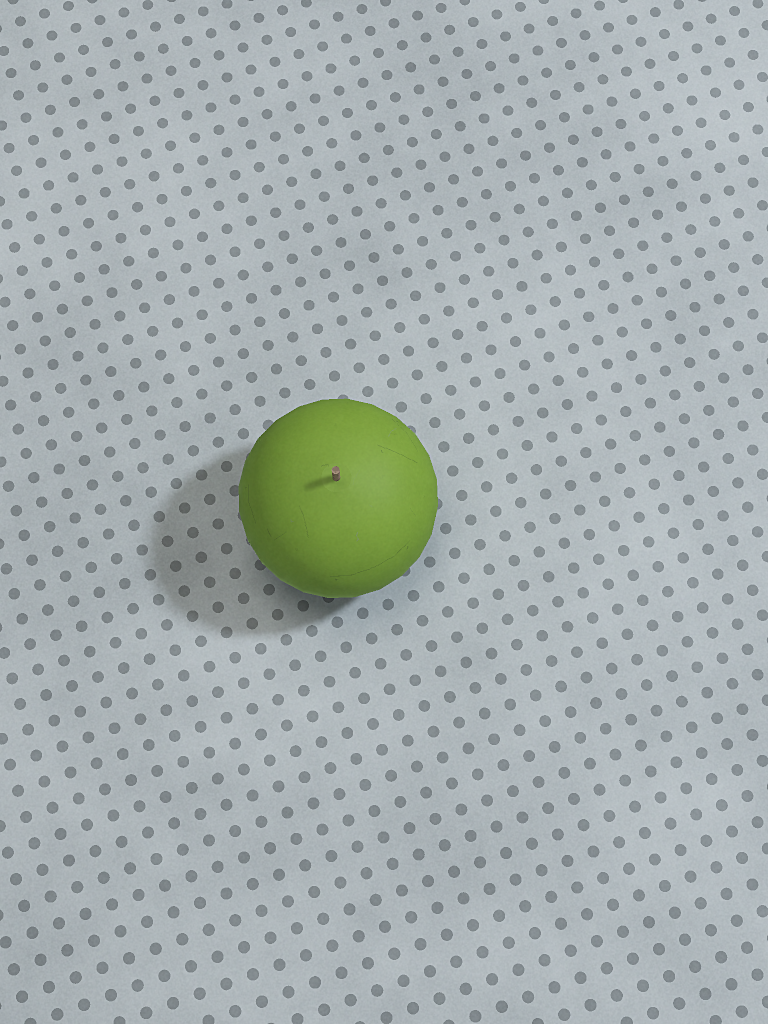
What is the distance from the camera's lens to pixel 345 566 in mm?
593

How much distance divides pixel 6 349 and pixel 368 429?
0.482ft

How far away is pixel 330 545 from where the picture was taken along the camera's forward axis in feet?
1.930

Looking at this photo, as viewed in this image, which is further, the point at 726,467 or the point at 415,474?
the point at 726,467

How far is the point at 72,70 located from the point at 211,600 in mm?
204

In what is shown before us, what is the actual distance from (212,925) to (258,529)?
0.440 ft

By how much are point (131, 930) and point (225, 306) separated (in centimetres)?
21.9

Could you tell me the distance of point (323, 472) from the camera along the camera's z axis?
588 mm

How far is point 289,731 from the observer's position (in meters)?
0.631

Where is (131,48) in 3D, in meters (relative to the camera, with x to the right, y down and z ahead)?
(-0.093, -0.170, 0.683)

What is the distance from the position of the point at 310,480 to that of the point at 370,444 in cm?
2.3

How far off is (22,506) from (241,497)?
8.9cm

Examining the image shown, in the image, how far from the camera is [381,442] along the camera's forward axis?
59.4cm

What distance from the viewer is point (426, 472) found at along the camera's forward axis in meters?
0.604

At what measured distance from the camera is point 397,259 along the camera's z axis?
666 mm

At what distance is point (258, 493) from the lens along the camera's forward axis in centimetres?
59.6

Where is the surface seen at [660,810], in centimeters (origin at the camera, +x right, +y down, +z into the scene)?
(9.3, 10.1, 62.6)

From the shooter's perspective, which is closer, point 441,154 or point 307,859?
point 307,859

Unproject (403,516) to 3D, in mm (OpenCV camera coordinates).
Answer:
(6, 1, 593)

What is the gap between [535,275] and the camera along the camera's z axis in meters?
0.665

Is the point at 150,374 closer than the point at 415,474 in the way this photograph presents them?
No
